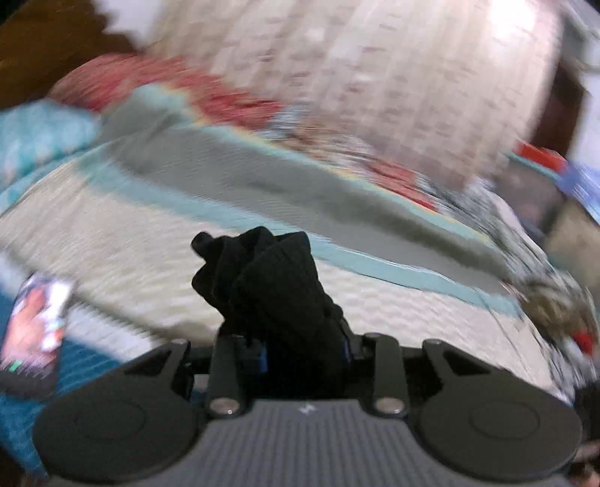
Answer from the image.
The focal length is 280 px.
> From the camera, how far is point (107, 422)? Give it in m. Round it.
Approx. 0.04 metres
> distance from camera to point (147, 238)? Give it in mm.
Approx. 386 millimetres
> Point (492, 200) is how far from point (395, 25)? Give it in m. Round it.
Approx. 1.03 metres
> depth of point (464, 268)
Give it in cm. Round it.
Approx. 76 centimetres
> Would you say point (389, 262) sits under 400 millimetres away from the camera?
No
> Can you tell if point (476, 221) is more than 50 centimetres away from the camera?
Yes
